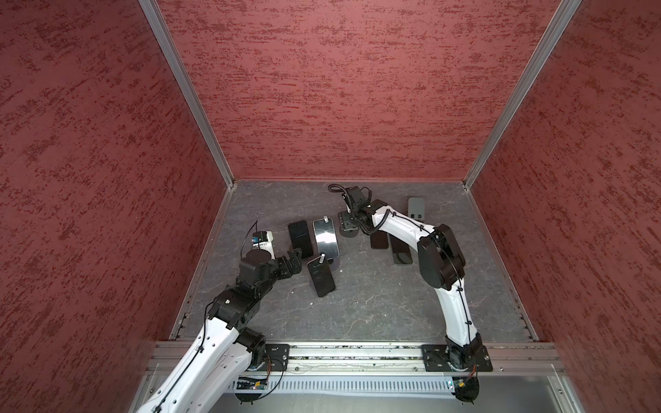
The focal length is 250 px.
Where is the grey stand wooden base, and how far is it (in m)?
(416, 205), 1.038 m
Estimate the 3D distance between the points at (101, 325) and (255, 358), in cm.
37.2
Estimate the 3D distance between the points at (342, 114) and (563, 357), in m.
1.072
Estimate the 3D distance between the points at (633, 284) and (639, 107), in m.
0.401
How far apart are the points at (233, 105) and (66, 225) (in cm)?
63.8
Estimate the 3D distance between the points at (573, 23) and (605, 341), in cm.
87.7
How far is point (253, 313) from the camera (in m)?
0.559
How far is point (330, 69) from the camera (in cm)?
84.7
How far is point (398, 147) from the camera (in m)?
1.107
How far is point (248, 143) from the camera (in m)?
1.092
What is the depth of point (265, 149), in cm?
112.0
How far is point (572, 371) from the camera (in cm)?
72.0
